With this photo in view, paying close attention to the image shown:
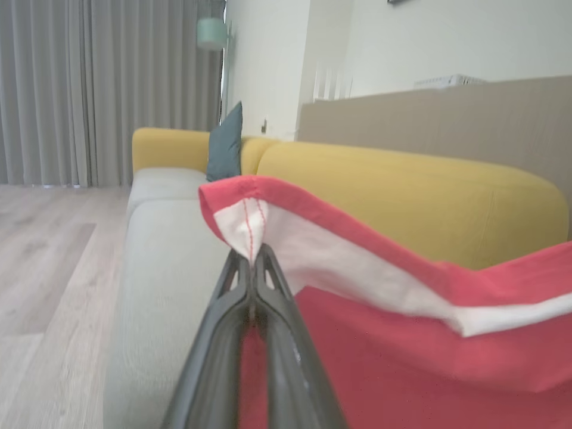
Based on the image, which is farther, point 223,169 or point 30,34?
point 30,34

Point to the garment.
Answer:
(434, 357)

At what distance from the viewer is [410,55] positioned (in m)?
1.40

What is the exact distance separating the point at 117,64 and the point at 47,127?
97.6 centimetres

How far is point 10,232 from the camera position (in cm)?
155.5

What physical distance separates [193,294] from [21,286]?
1.06 metres

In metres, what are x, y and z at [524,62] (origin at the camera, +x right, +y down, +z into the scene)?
(0.757, -0.485, 1.000)

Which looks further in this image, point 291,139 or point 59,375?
point 291,139

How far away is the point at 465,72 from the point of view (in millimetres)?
1177

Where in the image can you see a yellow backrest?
(404, 196)

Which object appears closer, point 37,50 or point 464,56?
point 464,56

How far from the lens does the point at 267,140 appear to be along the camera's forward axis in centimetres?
165.1

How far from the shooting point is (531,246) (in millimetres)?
587

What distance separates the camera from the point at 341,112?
1414mm

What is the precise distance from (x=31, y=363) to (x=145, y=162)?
1.98 m

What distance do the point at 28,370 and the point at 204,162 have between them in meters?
2.06

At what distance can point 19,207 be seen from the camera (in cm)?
202.0

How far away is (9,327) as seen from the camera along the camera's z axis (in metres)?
0.84

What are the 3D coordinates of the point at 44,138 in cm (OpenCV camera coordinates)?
(-248.2, -79.6, 270.4)
